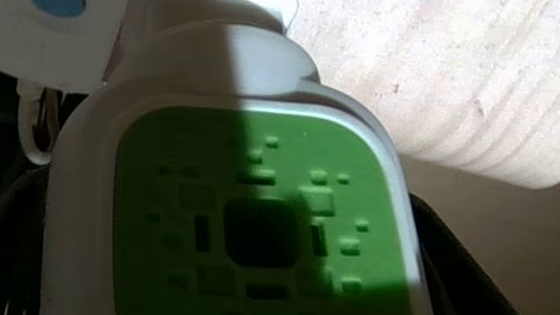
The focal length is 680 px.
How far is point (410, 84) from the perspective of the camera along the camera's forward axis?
34.0 cm

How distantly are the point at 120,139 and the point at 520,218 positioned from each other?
4.134 feet

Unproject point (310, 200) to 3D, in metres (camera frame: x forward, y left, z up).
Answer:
(0.094, -0.004, -0.006)

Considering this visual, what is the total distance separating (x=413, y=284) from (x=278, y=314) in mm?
20

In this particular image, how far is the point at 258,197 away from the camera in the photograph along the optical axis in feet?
0.300

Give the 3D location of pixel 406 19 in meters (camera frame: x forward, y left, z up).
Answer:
(0.323, -0.054, 0.060)

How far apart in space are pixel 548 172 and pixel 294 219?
31.6cm

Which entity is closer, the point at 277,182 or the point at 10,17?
the point at 277,182

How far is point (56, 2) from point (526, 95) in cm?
22.6

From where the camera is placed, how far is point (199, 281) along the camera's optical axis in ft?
0.273

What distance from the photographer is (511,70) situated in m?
0.347

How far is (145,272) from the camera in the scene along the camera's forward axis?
8.2cm

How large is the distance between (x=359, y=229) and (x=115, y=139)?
0.116ft

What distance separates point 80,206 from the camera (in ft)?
0.282

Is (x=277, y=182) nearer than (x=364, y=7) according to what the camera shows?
Yes

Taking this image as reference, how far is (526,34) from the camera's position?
33.9cm

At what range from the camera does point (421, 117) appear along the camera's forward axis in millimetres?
350

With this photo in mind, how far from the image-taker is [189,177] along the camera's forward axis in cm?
9.0

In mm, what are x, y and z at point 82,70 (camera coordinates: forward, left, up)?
(297, 88, 39)

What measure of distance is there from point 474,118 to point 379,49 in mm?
65
